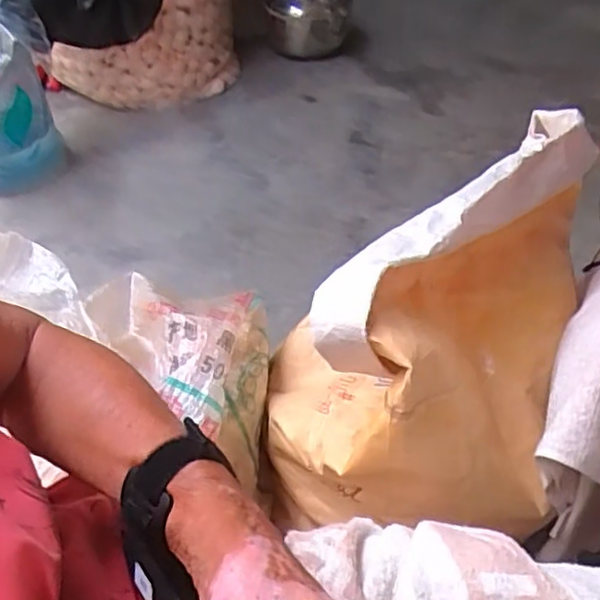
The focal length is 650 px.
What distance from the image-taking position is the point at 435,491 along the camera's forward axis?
22.38 inches

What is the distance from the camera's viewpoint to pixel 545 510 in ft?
2.017

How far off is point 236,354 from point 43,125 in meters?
1.049

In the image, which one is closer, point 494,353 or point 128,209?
point 494,353

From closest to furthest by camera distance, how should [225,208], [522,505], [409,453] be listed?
[409,453] → [522,505] → [225,208]

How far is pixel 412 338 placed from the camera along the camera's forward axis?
20.72 inches

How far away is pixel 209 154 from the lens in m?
1.593

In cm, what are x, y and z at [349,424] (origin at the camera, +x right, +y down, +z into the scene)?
(4.7, 11.9, 62.7)

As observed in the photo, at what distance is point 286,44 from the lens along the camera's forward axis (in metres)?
1.910

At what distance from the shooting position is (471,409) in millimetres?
564

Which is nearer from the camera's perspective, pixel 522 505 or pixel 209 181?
pixel 522 505

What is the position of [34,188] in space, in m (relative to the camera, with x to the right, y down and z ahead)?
(-0.624, -0.261, 1.491)

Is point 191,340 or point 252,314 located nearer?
point 191,340

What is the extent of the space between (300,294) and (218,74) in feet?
2.786

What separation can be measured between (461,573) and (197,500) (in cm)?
19.9

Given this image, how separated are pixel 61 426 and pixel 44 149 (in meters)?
1.362

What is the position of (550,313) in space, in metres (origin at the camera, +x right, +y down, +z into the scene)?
(0.268, 0.015, 0.721)

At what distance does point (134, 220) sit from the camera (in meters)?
1.438

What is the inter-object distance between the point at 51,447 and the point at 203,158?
1.310 m

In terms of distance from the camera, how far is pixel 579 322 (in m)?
0.635

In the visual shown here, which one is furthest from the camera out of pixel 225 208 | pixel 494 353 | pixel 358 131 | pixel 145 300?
pixel 358 131

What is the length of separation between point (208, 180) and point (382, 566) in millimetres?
1237

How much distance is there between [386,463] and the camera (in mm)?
542
